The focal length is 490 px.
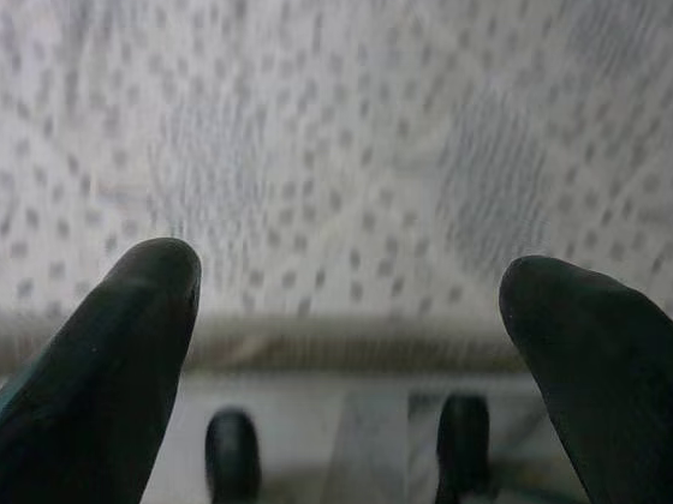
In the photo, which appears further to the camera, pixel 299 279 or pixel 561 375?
pixel 299 279

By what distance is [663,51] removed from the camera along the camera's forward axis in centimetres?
31.9

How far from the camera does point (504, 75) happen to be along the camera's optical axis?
306 millimetres

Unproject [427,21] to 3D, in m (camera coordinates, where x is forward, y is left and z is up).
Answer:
(0.305, -0.057, 0.146)

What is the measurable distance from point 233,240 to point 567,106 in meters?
0.224

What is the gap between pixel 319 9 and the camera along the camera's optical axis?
11.81 inches

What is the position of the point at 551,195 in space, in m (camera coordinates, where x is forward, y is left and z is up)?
(0.300, -0.131, 0.035)

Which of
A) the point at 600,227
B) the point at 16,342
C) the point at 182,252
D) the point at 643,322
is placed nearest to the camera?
the point at 643,322

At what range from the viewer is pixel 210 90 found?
28.9 centimetres

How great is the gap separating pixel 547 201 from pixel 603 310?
24.5 centimetres

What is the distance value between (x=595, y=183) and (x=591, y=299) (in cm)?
26.1

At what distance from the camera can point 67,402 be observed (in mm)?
56

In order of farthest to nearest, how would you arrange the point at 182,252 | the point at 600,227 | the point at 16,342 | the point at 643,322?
the point at 600,227 → the point at 16,342 → the point at 182,252 → the point at 643,322

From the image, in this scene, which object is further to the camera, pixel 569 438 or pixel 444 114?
pixel 444 114

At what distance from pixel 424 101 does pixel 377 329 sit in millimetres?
142

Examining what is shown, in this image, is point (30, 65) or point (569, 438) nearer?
point (569, 438)

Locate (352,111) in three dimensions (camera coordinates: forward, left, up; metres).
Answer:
(0.294, -0.010, 0.086)

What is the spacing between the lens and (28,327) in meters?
0.267

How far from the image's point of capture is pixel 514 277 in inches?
3.95

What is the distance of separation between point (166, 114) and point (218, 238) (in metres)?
0.082

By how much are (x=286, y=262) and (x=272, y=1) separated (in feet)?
0.536

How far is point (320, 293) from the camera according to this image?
282 millimetres

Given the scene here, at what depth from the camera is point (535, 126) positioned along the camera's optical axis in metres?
0.304
